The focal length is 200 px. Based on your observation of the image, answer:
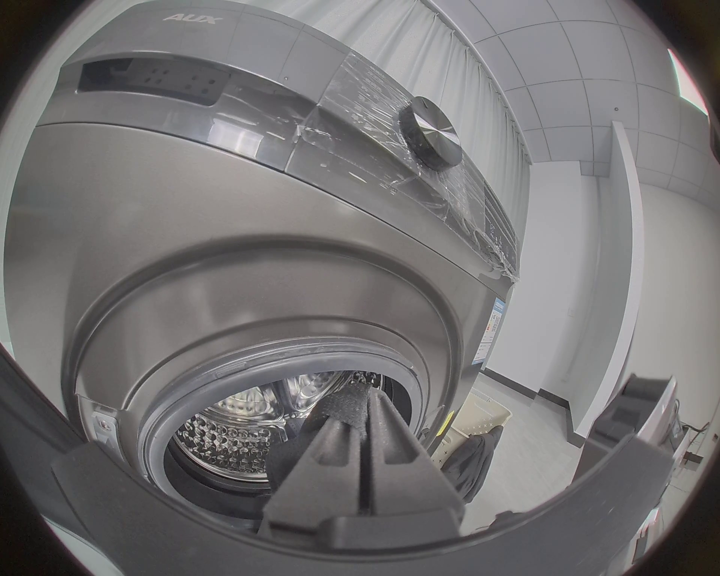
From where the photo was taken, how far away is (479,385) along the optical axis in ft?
5.473

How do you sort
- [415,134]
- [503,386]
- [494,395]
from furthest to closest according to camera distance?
1. [503,386]
2. [494,395]
3. [415,134]

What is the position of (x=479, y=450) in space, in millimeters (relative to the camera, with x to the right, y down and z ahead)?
(335, 458, 387)

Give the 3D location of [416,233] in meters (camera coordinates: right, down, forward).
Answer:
(0.043, -0.040, 0.139)

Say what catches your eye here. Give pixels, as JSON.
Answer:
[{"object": "drum", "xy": [232, 435]}]

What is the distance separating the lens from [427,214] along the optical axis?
14.0 centimetres

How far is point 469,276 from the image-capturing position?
0.637ft

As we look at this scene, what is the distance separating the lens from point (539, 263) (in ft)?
5.639

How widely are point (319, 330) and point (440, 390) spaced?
0.215 meters

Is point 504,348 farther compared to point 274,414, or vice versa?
point 504,348

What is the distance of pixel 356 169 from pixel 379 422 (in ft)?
0.414

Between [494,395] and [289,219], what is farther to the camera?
[494,395]

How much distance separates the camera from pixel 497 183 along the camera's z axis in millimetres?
1282

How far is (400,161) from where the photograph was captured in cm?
10.9

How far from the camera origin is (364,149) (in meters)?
0.099

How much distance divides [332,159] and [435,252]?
0.108 metres

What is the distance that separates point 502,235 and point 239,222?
0.291 meters

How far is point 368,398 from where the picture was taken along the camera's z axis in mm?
79
